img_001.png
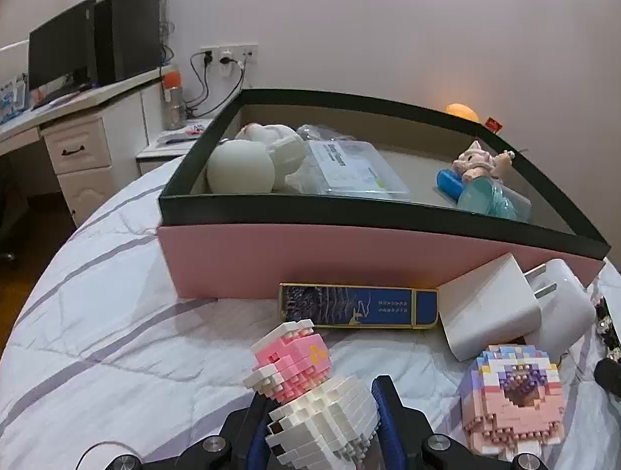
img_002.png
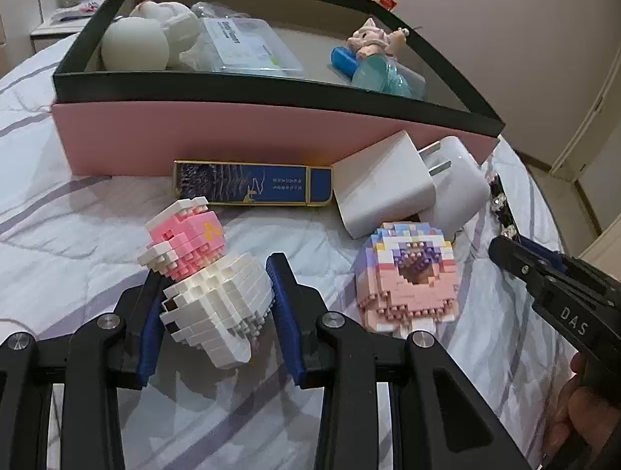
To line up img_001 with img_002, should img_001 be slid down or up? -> Up.
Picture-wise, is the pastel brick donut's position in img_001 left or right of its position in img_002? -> Right.
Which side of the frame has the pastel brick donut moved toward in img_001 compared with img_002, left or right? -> Right.
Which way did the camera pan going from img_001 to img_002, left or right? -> Right.
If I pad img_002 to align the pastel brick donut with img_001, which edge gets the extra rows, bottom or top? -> Top.
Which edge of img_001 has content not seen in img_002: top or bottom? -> Top.
